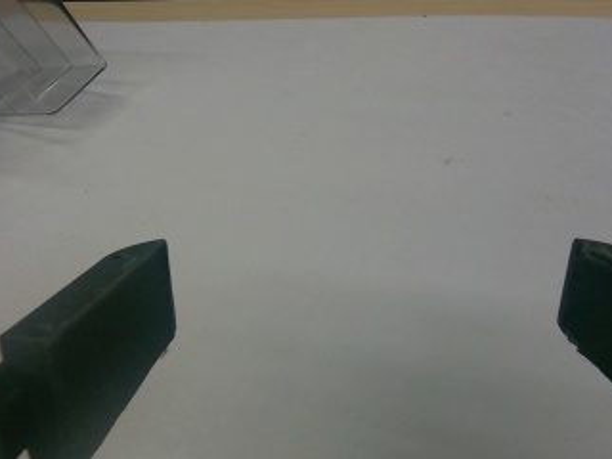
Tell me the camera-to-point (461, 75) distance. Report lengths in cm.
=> 26.6
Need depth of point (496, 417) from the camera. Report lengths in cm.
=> 14.0
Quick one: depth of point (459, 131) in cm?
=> 23.4
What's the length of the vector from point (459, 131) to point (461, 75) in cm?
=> 5.6
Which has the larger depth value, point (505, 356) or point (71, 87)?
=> point (71, 87)
